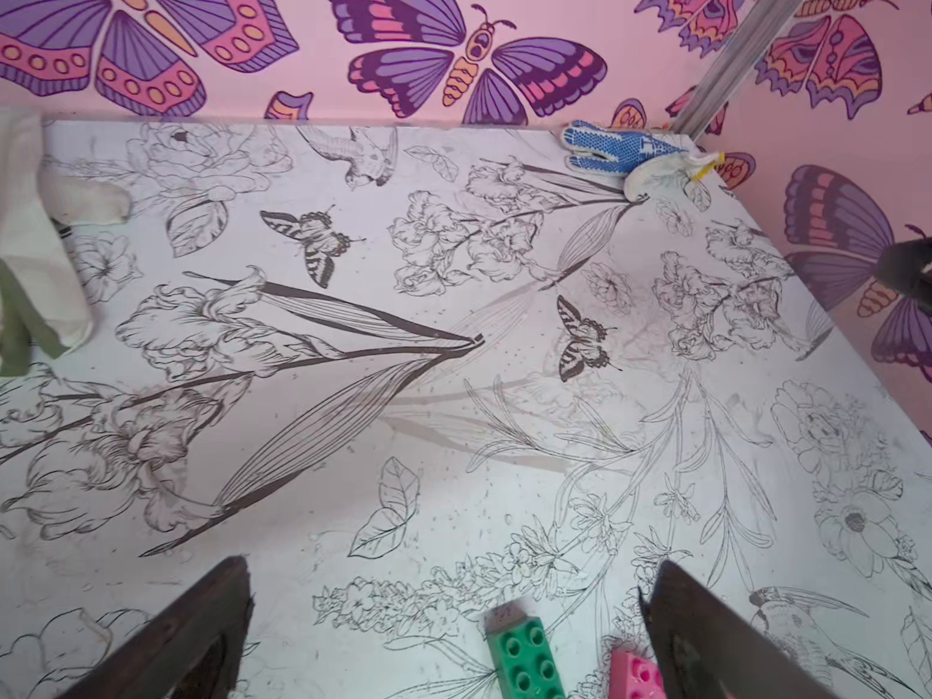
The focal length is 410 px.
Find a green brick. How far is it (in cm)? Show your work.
Position in the image: (529, 668)
Opposite edges: (500, 684), (556, 667)
Apparent size = √((556 − 500)² + (684 − 667)²) = 59 px
Real size ≈ 3.5 cm
Distance from the camera = focal length × real size / apparent size = 410 × 3.5 / 59 = 24.3 cm
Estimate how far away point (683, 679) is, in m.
0.083
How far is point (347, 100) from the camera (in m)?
0.467
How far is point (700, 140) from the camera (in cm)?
65.8
